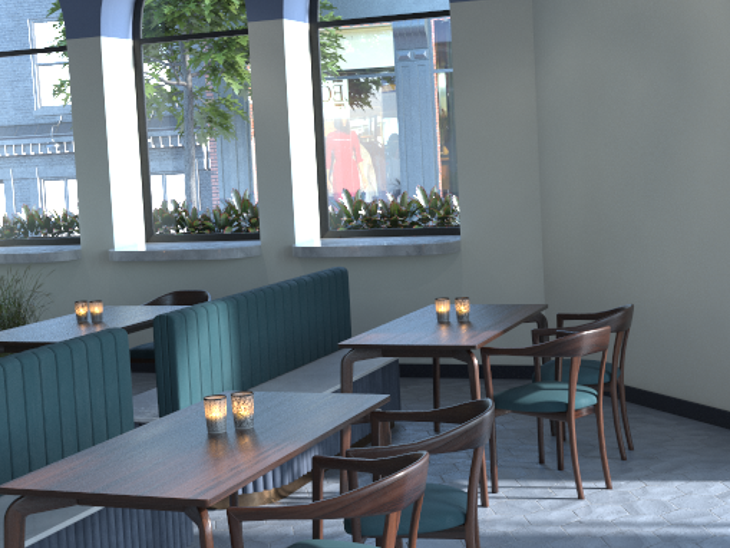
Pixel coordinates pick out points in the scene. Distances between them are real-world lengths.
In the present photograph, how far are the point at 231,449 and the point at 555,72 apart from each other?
5.18 metres

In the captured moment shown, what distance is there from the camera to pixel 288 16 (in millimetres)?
9508

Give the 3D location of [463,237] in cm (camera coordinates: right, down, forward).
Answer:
(71, -26, 909)

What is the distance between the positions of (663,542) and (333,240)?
4908 millimetres

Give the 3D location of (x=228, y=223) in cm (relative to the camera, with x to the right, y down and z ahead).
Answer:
(-111, -41, 1032)

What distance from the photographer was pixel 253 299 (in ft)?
22.2

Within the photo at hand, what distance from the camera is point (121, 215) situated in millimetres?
10255

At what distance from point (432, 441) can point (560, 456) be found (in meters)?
2.50

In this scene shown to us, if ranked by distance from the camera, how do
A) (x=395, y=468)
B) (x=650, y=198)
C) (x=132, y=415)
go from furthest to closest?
(x=650, y=198)
(x=132, y=415)
(x=395, y=468)

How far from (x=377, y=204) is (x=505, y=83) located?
5.03ft

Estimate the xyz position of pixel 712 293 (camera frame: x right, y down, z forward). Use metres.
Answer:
(1.98, 0.11, 7.26)

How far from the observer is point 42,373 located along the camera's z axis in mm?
5033

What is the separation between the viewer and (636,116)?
25.5 feet

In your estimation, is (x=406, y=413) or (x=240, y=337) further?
(x=240, y=337)

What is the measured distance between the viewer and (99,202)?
10163 millimetres

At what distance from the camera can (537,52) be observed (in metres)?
8.73

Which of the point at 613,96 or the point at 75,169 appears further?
the point at 75,169

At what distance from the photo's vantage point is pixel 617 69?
789 cm

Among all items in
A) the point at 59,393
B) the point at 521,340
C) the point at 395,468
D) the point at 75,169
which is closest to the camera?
the point at 395,468

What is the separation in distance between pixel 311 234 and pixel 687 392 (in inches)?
135

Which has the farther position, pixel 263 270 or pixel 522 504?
pixel 263 270

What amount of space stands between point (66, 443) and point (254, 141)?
529 centimetres

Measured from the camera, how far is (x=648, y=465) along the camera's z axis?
651cm
